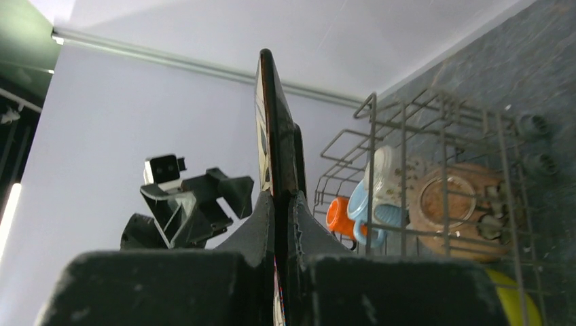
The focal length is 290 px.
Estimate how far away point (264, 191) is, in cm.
13.7
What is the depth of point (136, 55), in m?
0.854
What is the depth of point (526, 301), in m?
0.301
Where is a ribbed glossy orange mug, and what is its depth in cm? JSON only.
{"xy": [341, 224], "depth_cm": 67.6}
